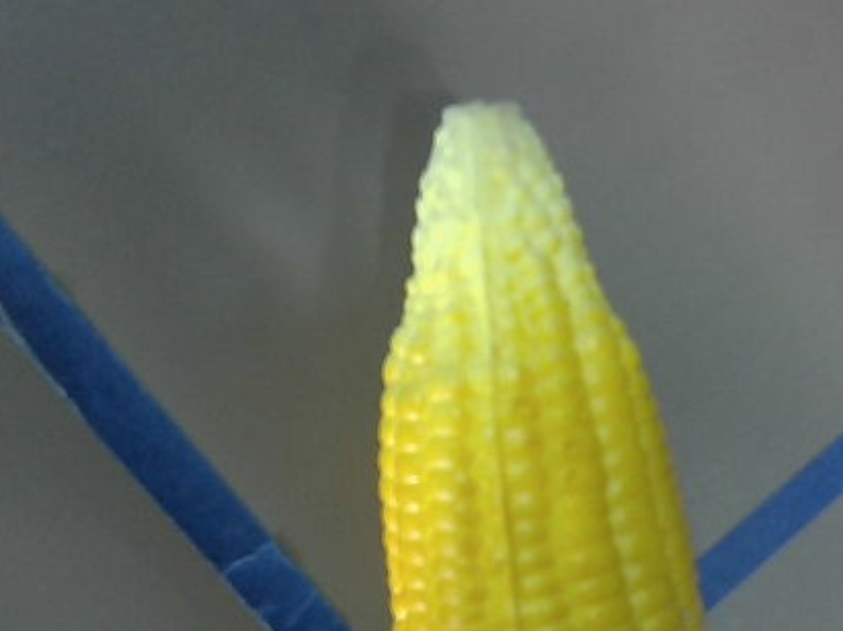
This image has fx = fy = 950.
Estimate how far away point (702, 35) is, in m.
0.165
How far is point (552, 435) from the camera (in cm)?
12.5
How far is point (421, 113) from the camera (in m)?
0.153
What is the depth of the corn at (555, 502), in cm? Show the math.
Actual span ≈ 4.2 cm
Endpoints: (382, 518), (678, 492)
Span in pixels = sqrt((678 - 382)^2 + (518 - 492)^2) = 297 px
Distance from the camera = focal length * actual span / span in pixels = 950 * 4.2 / 297 = 13.4 cm
